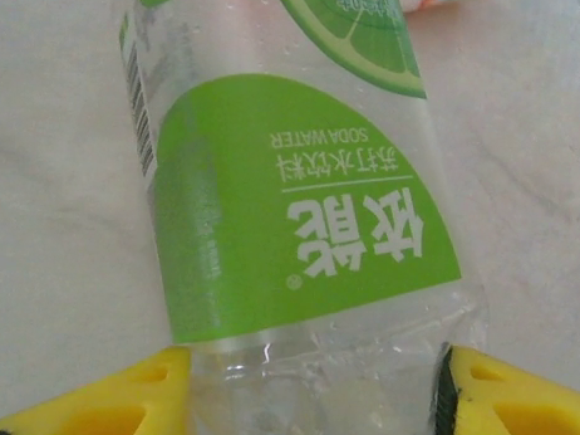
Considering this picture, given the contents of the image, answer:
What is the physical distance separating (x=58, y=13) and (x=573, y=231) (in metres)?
0.216

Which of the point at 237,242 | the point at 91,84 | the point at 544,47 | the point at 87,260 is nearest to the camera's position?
the point at 237,242

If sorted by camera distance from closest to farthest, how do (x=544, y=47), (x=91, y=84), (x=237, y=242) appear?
(x=237, y=242) → (x=91, y=84) → (x=544, y=47)

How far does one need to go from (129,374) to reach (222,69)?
0.173 ft

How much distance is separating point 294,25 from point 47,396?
11.7 cm

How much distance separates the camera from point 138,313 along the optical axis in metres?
0.150

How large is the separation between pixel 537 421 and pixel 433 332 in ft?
0.073

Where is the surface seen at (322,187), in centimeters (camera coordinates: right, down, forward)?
(0.5, -0.5, 8.1)

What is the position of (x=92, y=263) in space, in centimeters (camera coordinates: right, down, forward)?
(-5.9, 1.4, 15.2)

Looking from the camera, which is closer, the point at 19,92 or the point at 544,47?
the point at 19,92

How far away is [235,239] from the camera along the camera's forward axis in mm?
78

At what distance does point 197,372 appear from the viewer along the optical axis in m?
0.083

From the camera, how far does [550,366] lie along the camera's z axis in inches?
6.76

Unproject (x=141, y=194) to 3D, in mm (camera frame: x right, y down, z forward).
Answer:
(-48, -8, 163)

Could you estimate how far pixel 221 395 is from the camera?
79 mm

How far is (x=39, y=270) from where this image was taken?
0.485 ft

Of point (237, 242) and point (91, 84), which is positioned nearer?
point (237, 242)

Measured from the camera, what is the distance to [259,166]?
8.0 centimetres

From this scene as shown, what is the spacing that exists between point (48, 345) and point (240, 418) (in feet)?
0.286

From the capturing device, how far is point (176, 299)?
8.6 centimetres

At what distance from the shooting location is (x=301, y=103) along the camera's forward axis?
0.084 metres

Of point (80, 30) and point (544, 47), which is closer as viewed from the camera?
point (80, 30)
